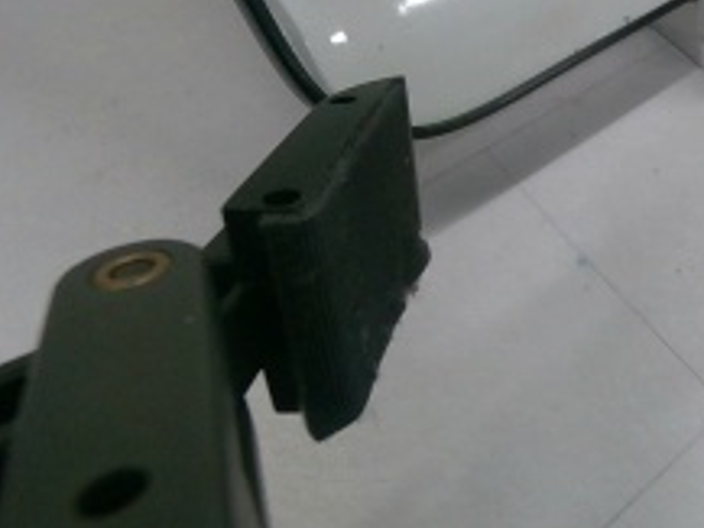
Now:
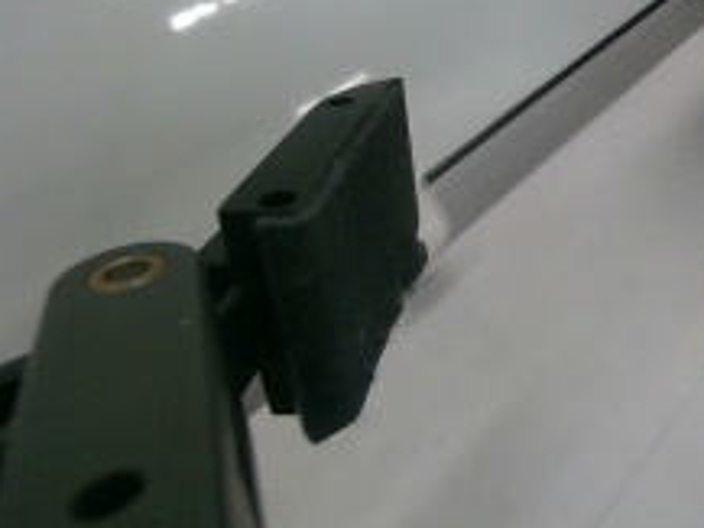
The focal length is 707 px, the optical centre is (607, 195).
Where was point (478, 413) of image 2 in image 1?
out of view
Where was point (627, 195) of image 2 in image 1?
out of view
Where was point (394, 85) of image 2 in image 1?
on the gripper
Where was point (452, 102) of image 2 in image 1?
out of view
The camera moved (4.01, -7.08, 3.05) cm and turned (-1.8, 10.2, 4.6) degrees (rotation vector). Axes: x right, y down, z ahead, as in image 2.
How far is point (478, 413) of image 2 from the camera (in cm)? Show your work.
In image 1: out of view, so can't triangulate
Estimated depth: about 17.7 cm
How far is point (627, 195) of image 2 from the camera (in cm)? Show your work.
In image 1: out of view, so can't triangulate
Estimated depth: about 22.6 cm
